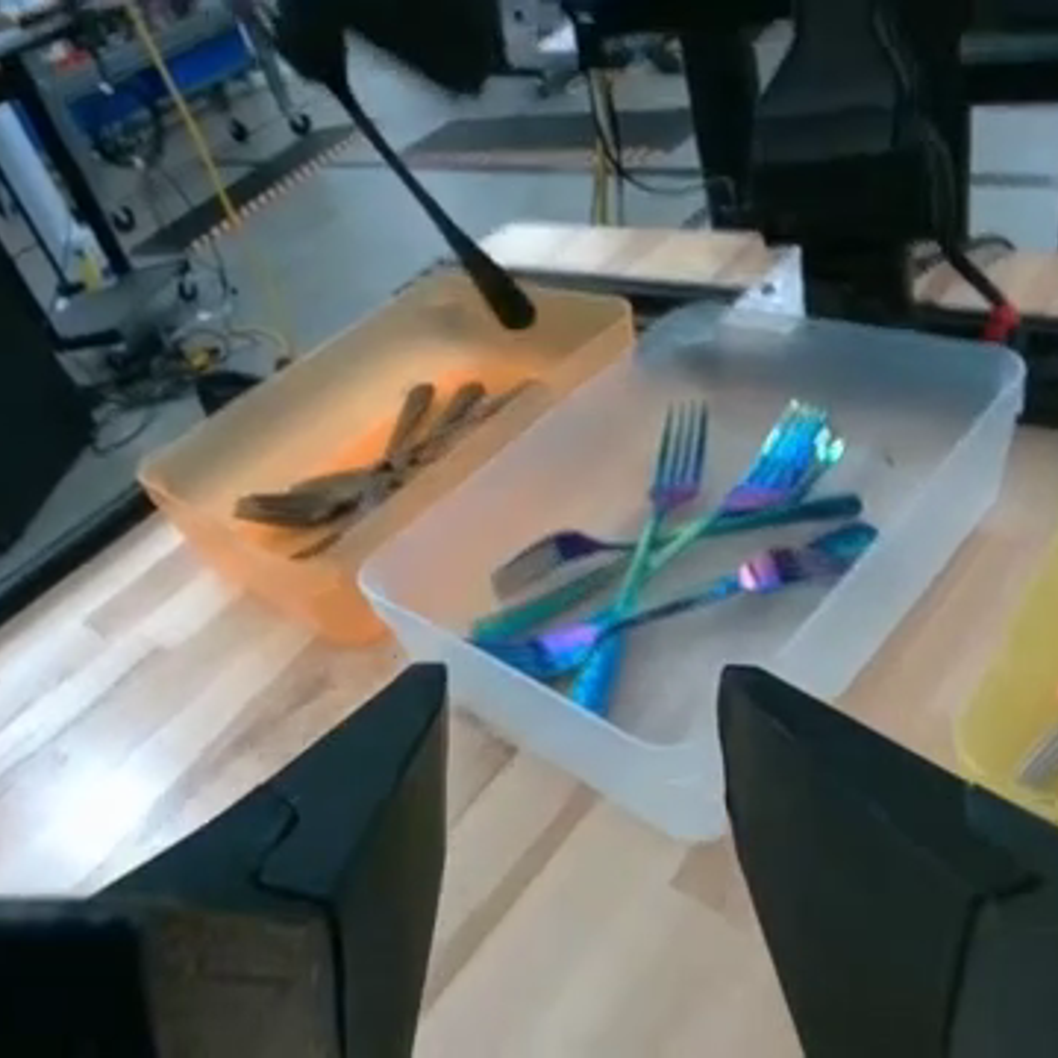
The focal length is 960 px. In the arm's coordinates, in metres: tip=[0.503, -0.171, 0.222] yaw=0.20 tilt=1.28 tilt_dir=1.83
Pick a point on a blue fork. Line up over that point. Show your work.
Blue fork: at (683, 427)
Where the gripper would land: below the picture
Offset right in the picture ~ 0.049 m
Offset up in the picture ~ 0.385 m
Picture right, in the arm's axes = (cos(yaw), sin(yaw)) = (cos(0.20), sin(0.20)) = (0.980, 0.199)
Picture up, in the arm's axes = (-sin(yaw), cos(yaw)) = (-0.199, 0.980)
Move = offset right * picture right + offset up * picture up = 0.049 * (0.980, 0.199) + 0.385 * (-0.199, 0.980) = (-0.029, 0.387) m
Goal = tip + move = (0.503, -0.171) + (-0.029, 0.387) = (0.474, 0.216) m
Length of the move = sqrt((-0.029)**2 + 0.387**2) = 0.388 m
Already lined up (within 0.02 m)? 0.388 >= 0.02, so no
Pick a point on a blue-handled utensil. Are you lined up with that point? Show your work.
Blue-handled utensil: at (780, 568)
Where the gripper would land: below the picture
Offset right in the picture ~ 0.072 m
Offset up in the picture ~ 0.252 m
Picture right, in the arm's axes = (cos(yaw), sin(yaw)) = (cos(0.20), sin(0.20)) = (0.980, 0.199)
Picture up, in the arm's axes = (-sin(yaw), cos(yaw)) = (-0.199, 0.980)
Move = offset right * picture right + offset up * picture up = 0.072 * (0.980, 0.199) + 0.252 * (-0.199, 0.980) = (0.020, 0.261) m
Goal = tip + move = (0.503, -0.171) + (0.020, 0.261) = (0.523, 0.090) m
Length of the move = sqrt(0.020**2 + 0.261**2) = 0.262 m
Lined up (within 0.02 m)? 0.262 >= 0.02, so no
